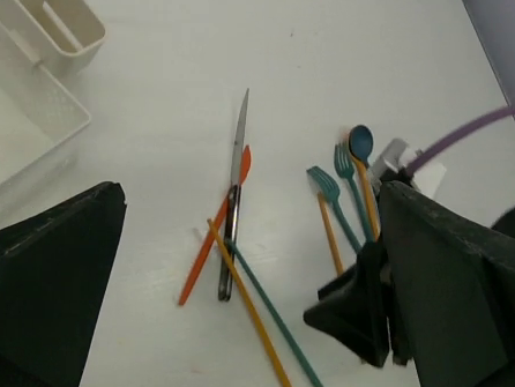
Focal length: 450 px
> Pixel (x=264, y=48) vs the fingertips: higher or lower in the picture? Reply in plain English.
In the picture, pixel (x=264, y=48) appears higher than the fingertips.
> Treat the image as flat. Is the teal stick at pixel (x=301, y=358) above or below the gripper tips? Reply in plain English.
In the image, the teal stick at pixel (x=301, y=358) is below the gripper tips.
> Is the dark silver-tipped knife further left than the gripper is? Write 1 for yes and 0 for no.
1
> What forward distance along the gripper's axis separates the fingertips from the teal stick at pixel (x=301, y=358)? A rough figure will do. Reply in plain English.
Measured along the approach axis, the fingertips are short of the teal stick at pixel (x=301, y=358) by 3 centimetres.
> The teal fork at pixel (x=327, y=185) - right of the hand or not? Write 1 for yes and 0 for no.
1
